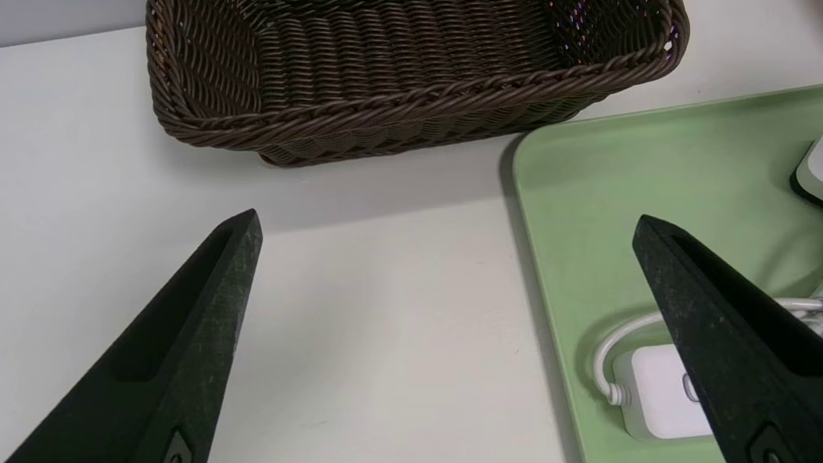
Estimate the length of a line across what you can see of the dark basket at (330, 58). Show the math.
Real size ≈ 28.8 cm
Opposite edges: (148, 61), (678, 61)
Apparent size = 678 - 148 = 530 px
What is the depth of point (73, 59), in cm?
42.1
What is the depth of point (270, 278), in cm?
33.8
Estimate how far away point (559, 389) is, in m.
0.301
